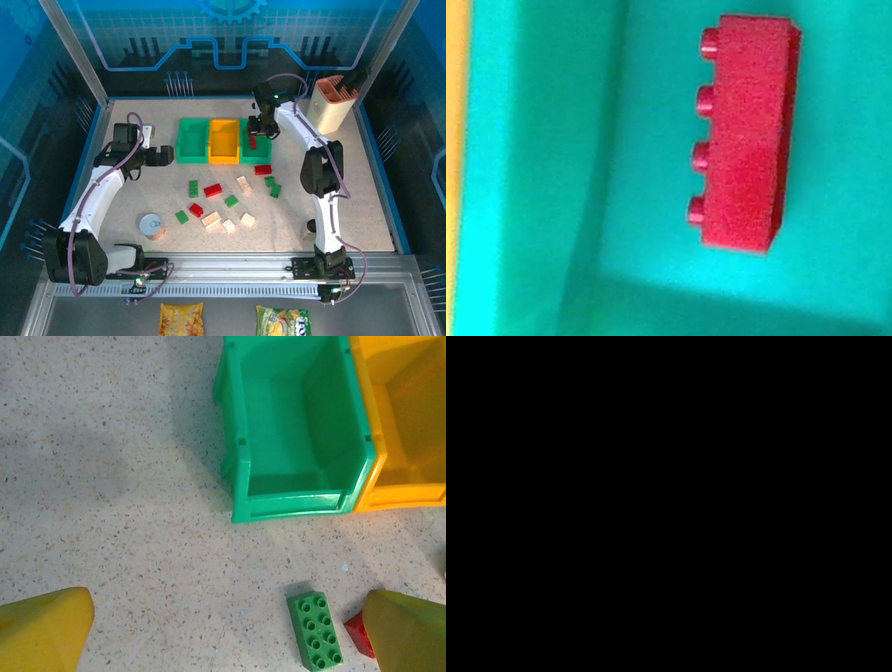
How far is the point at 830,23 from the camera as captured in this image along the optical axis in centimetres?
17.8

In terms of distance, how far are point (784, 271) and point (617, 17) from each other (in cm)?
9.7

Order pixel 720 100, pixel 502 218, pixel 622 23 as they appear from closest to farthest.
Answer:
pixel 502 218 → pixel 720 100 → pixel 622 23

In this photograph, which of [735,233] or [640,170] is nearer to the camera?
[735,233]

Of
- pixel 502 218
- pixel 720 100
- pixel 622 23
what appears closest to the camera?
pixel 502 218

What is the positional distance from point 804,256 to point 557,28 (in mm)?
107

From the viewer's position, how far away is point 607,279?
0.680 ft

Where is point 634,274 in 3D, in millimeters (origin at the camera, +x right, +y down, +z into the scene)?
(-12, 37, 205)

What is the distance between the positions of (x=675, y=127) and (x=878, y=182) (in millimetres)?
67

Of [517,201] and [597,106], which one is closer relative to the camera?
[517,201]

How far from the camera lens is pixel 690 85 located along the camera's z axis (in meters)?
0.19

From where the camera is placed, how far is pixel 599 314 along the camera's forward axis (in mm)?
210

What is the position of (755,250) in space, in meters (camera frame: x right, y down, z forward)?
(0.024, 0.023, 0.162)

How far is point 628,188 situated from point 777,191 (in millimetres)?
55

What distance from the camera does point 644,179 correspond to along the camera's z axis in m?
0.20

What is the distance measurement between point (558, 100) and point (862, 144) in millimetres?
95

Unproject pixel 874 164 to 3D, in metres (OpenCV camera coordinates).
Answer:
(0.065, -0.001, 0.182)

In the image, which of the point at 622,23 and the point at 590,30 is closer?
the point at 590,30

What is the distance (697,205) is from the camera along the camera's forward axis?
168mm

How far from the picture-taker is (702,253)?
7.83 inches

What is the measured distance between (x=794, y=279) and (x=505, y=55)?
120 millimetres

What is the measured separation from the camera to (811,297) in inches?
7.62

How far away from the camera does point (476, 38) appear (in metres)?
0.12
